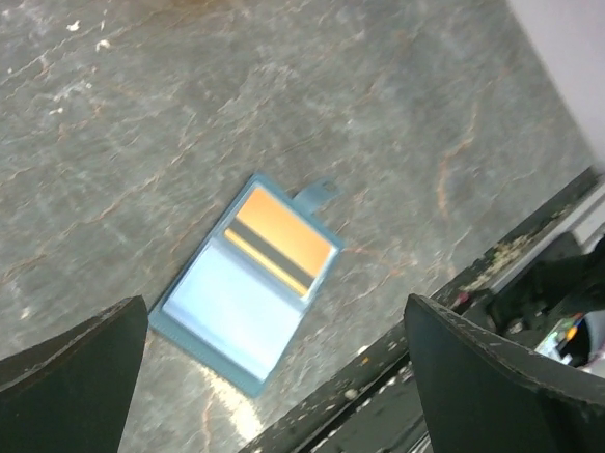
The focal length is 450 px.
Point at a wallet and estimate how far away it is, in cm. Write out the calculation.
Position in the image: (223, 301)
Edge pixels: (209, 232), (310, 304)
Apparent size = sqrt((310 - 209)^2 + (304 - 232)^2) = 124 px
Physical size: about 10.2 cm
Depth = focal length * physical size / apparent size = 450 * 10.2 / 124 = 37.0 cm
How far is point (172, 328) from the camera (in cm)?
32.5
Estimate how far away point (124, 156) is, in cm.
34.4
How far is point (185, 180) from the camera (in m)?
0.36
